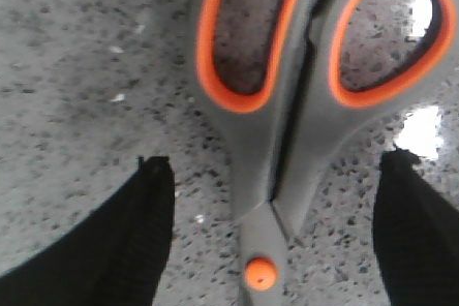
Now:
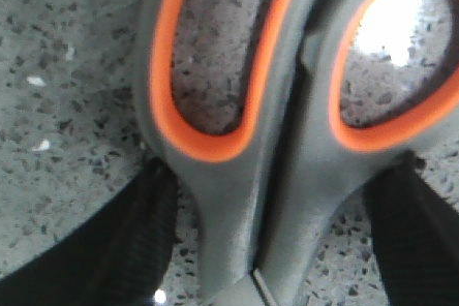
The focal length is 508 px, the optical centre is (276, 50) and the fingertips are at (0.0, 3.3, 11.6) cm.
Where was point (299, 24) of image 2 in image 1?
[307, 9]
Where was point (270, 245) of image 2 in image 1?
[284, 181]
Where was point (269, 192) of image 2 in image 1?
[284, 138]
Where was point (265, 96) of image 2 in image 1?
[280, 65]
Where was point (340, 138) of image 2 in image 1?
[339, 98]
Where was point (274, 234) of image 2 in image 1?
[287, 172]
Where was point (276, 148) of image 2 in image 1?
[291, 104]
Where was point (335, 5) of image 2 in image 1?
out of view
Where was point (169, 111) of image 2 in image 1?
[210, 75]
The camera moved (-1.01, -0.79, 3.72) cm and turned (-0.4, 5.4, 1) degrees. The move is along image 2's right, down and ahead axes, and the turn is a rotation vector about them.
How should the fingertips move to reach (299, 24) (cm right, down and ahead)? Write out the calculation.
Same point in image 1: (307, 9)
Lens distortion: small
Corrected for the turn = (307, 9) rotated by (0.4, -5.4, -1) degrees = (258, 5)
Shift in x = 258 - 299 = -41 px
Pixels from centre = 258 - 276 = -18 px
Depth = (focal length · move right - pixels from centre · move ahead) / shift = (508 · (-1.01) - (-18) · 3.72) / (-41) = (-513.08 - (-66.96)) / (-41) = -446.12 / (-41) = 10.9 cm
Right of the camera = (x - centre x) · depth / focal length = (299 - 276) · 10.9 / 508 = 0.5 cm
Down from the camera = (y - centre y) · depth / focal length = (24 - 50) · 10.9 / 508 = -0.6 cm
Offset = (right, down, depth) - fingertips = (0.5, -0.6, 10.9) - (0.0, 3.3, 11.6) = (0.5, -3.9, -0.7) cm
Between the fingers? no
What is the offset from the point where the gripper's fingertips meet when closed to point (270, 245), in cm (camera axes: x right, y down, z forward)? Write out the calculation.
Same point in image 1: (284, 181)
Lens distortion: small
Corrected for the turn = (284, 181) rotated by (0.4, -5.4, -1) degrees = (238, 178)
Shift in y = 178 - 245 = -67 px
Pixels from centre = 178 - 50 = 128 px
Depth = (focal length · move down - pixels from centre · move ahead) / shift = (508 · (-0.79) - 128 · 3.72) / (-67) = (-401.32 - 476.16) / (-67) = -877.48 / (-67) = 13.1 cm
Right of the camera = (x - centre x) · depth / focal length = (270 - 276) · 13.1 / 508 = -0.2 cm
Down from the camera = (y - centre y) · depth / focal length = (245 - 50) · 13.1 / 508 = 5.0 cm
Offset = (right, down, depth) - fingertips = (-0.2, 5.0, 13.1) - (0.0, 3.3, 11.6) = (-0.2, 1.7, 1.5) cm
Between the fingers? no
